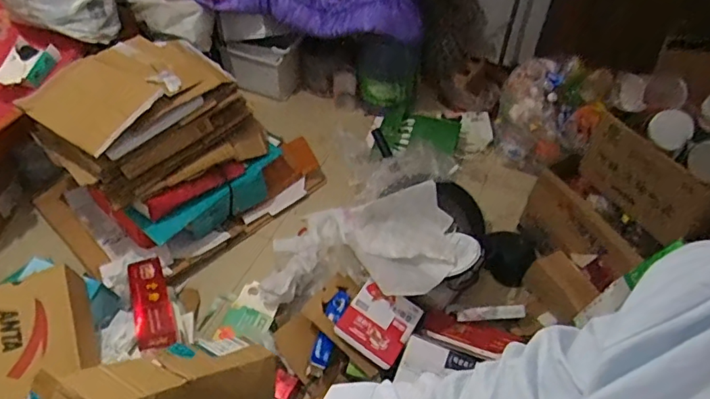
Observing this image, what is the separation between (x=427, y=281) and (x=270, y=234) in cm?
51.2

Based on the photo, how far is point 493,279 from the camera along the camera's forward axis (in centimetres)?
160.2

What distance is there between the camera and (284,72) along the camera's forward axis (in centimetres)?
195.4

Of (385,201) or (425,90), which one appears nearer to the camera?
(385,201)

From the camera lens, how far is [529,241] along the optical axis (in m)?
1.573

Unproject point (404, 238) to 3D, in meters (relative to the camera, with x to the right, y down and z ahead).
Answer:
(0.130, 0.103, 1.414)

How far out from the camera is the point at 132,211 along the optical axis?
1.472 meters

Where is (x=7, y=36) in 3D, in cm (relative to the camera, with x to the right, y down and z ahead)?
(-111.4, -52.2, 170.8)

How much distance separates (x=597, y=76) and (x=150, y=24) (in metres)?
1.458

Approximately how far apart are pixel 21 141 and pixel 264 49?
2.707 feet

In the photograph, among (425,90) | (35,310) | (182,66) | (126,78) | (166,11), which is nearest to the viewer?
(35,310)

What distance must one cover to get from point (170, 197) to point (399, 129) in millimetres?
810

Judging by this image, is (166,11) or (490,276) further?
(166,11)

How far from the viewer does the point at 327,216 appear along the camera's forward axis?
1630mm

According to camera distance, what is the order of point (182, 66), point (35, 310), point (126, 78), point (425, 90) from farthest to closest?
point (425, 90)
point (182, 66)
point (126, 78)
point (35, 310)

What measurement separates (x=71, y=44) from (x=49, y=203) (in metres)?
0.494

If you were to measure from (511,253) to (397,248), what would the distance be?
0.400 m

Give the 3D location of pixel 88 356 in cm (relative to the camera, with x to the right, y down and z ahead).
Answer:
(-60.1, 35.4, 119.9)

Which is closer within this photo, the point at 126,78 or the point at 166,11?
the point at 126,78

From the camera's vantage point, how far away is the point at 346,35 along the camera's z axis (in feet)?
6.007

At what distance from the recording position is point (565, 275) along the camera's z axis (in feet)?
4.756

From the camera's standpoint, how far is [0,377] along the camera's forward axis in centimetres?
112.5

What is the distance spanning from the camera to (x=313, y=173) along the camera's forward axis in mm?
1760
